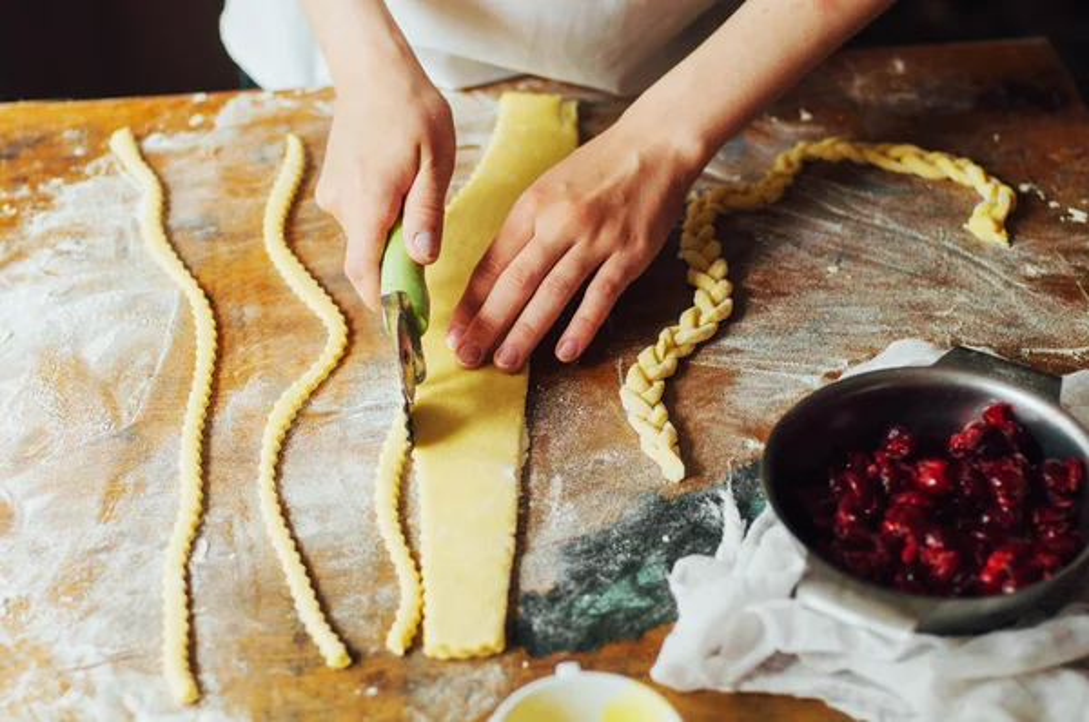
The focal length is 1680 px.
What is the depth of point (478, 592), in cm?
96.0
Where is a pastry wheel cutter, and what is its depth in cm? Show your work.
Pixel: (405, 312)
Edges: (398, 218), (411, 429)
Size in the image = √((411 - 398)² + (429 - 218)²) = 211 px
Physical size ≈ 13.0 cm
Distance from the camera = focal length × physical size / size in the image = 1680 × 13.0 / 211 = 103.5 cm
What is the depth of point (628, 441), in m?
1.041
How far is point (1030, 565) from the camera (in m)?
0.875
